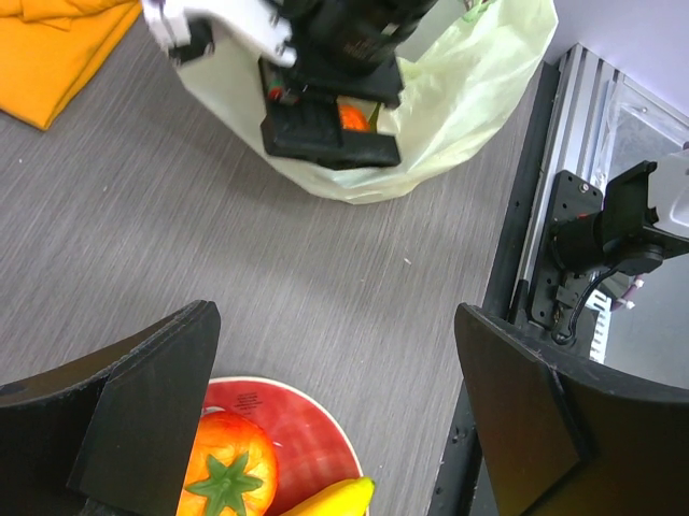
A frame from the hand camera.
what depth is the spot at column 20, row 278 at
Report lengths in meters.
0.317 meters

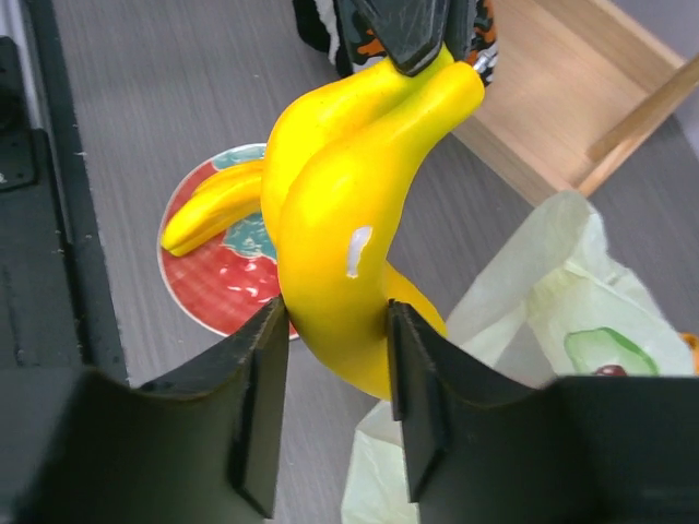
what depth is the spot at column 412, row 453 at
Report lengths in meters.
0.096 meters

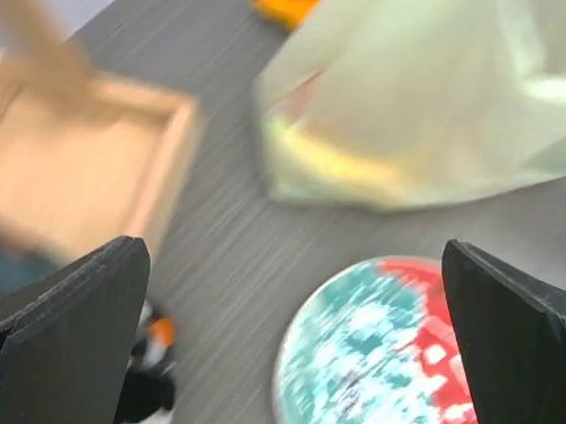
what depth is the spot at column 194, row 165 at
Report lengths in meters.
0.554 meters

